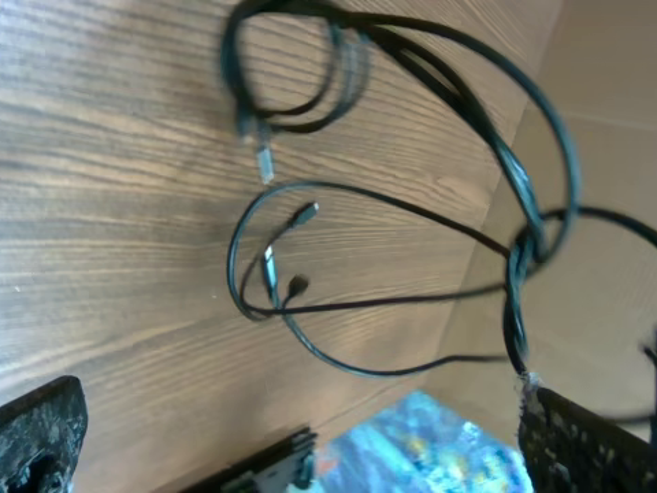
| sensor-to-point column 296, row 143 distance | 399mm |
| point column 103, row 162 → point column 296, row 143 length | 173mm |
| point column 182, row 206 depth (from camera) | 332mm |
| point column 264, row 186 / point column 185, row 426 distance | 242mm |
| camera range to point column 563, row 44 | 768mm |
